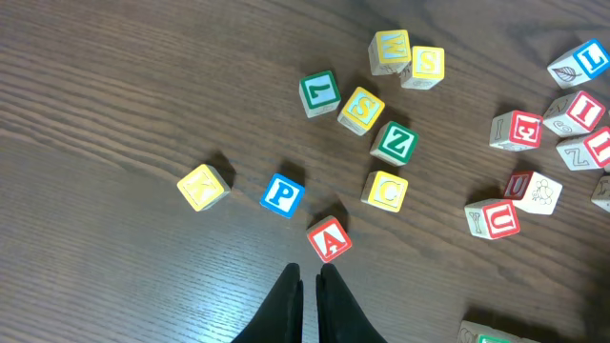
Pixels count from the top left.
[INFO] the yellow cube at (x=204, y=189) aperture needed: 0.034 meters.
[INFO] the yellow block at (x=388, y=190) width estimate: 0.030 meters.
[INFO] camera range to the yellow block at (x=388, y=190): 0.273 meters.
